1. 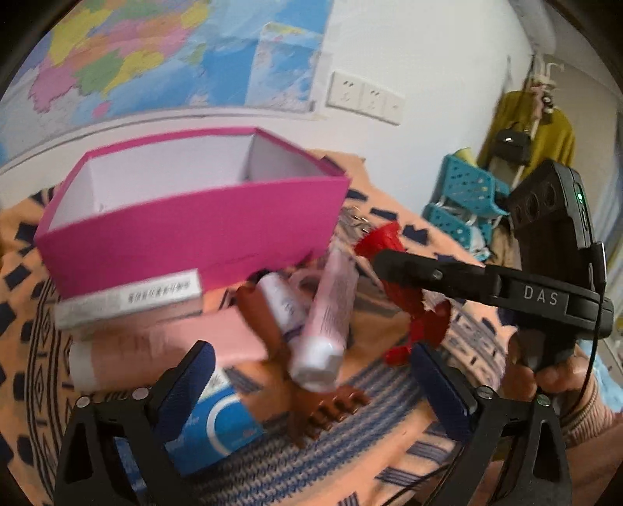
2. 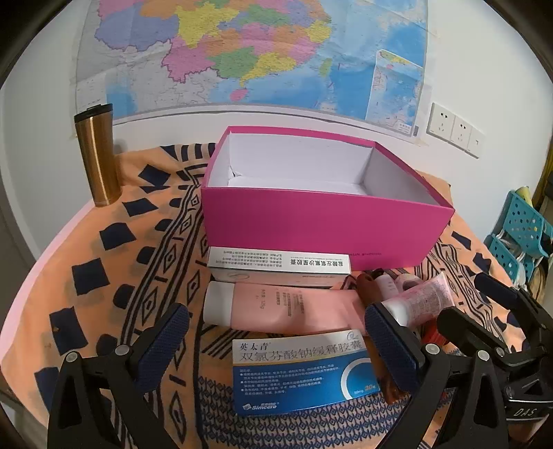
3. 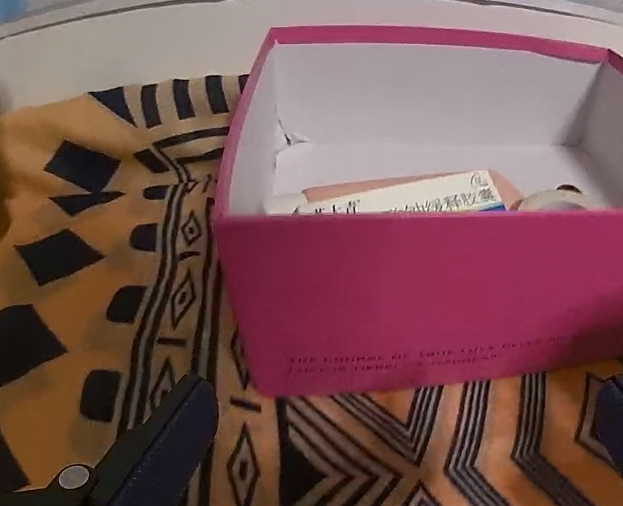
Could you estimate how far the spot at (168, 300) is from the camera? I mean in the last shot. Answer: 10.5 inches or so.
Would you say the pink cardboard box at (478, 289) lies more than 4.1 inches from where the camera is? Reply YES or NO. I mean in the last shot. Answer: YES.
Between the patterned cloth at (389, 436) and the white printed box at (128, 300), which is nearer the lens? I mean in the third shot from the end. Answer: Should be the white printed box.
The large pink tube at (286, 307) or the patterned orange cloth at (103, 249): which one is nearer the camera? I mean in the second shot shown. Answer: The large pink tube sits closer.
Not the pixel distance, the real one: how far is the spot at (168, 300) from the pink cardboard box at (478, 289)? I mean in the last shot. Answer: Straight line: 7.1 inches.
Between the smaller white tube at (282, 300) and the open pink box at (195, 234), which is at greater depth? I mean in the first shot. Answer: The smaller white tube, I'd say.
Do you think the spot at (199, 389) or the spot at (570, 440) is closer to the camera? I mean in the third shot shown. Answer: The spot at (199, 389), I think.
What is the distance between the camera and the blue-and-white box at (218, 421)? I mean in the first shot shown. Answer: 4.8 inches, roughly.
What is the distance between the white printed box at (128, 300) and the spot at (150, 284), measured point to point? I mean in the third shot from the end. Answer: Close to 0.8 inches.
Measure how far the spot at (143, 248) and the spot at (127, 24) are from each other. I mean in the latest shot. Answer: Estimated: 8.7 inches.
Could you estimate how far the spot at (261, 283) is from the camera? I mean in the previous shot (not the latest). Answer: The depth is 7.7 inches.
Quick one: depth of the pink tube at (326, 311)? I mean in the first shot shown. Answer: About 7.3 inches.
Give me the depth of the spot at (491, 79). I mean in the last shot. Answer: That's 13.5 inches.
